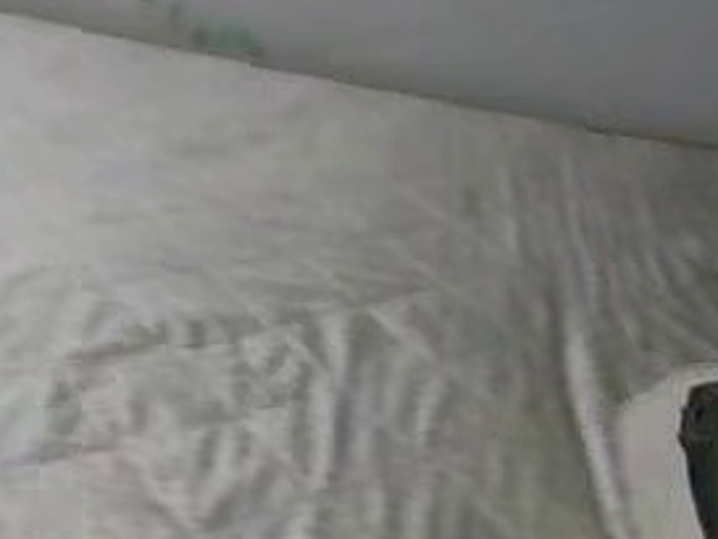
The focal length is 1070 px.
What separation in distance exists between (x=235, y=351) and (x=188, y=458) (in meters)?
0.137

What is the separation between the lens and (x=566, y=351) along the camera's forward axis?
2.969 ft

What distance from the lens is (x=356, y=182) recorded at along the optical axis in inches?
43.90

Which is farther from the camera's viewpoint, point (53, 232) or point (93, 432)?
point (53, 232)

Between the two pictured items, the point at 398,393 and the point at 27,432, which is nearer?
the point at 27,432

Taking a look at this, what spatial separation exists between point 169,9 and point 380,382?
760 millimetres

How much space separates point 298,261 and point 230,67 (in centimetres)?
48.6

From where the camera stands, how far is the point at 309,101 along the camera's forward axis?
1297 millimetres

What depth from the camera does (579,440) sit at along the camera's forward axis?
799mm

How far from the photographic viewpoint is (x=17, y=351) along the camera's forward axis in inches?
29.91

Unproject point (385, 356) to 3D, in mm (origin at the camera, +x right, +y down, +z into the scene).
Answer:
(19, 69, 846)

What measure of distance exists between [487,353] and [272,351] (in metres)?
0.179

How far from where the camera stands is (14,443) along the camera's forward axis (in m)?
0.671

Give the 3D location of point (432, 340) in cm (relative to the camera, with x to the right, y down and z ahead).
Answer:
(5.8, 5.9, 87.9)

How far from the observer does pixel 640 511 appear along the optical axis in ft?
2.233

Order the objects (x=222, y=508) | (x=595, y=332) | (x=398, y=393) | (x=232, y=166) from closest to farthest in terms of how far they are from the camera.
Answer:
1. (x=222, y=508)
2. (x=398, y=393)
3. (x=595, y=332)
4. (x=232, y=166)

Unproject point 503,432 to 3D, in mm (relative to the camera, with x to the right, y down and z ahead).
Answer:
(104, 120, 790)

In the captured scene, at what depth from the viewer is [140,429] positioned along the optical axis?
2.330 ft

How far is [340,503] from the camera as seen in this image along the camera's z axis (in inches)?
27.01

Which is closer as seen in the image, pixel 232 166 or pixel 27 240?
pixel 27 240

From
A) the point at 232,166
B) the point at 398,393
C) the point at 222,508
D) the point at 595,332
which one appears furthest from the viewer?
the point at 232,166

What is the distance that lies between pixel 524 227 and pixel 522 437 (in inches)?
13.50

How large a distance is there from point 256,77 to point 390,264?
460 millimetres
